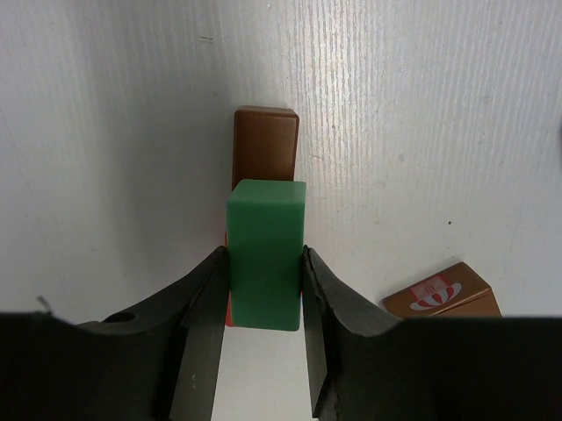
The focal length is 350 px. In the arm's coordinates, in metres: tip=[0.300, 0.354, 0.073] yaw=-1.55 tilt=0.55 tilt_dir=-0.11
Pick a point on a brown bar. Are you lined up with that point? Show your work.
Brown bar: at (266, 132)
Where the gripper would land: (266, 253)
Gap right in the picture: about 0.001 m
Gap up in the picture: about 0.049 m
Picture right, in the arm's axes = (cos(yaw), sin(yaw)) = (cos(-1.55), sin(-1.55)) = (0.021, -1.000)
Picture up, in the arm's axes = (-sin(yaw), cos(yaw)) = (1.000, 0.021)
Move = gap right * picture right + gap up * picture up = 0.001 * (0.021, -1.000) + 0.049 * (1.000, 0.021) = (0.049, 0.000) m
Target = tip + move = (0.300, 0.354) + (0.049, 0.000) = (0.349, 0.354) m
Distance to move = sqrt(0.049^2 + 0.000^2) = 0.049 m
Lined up (within 0.02 m)? 0.049 >= 0.02, so no
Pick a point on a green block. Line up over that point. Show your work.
Green block: at (264, 208)
Where the gripper would land: (266, 253)
Gap right in the picture: about 0.000 m
Gap up in the picture: about 0.025 m
Picture right, in the arm's axes = (cos(yaw), sin(yaw)) = (cos(-1.55), sin(-1.55)) = (0.021, -1.000)
Picture up, in the arm's axes = (-sin(yaw), cos(yaw)) = (1.000, 0.021)
Move = gap right * picture right + gap up * picture up = 0.000 * (0.021, -1.000) + 0.025 * (1.000, 0.021) = (0.025, 0.001) m
Target = tip + move = (0.300, 0.354) + (0.025, 0.001) = (0.325, 0.355) m
Distance to move = sqrt(0.025^2 + 0.001^2) = 0.025 m
Already lined up (within 0.02 m)? 0.025 >= 0.02, so no
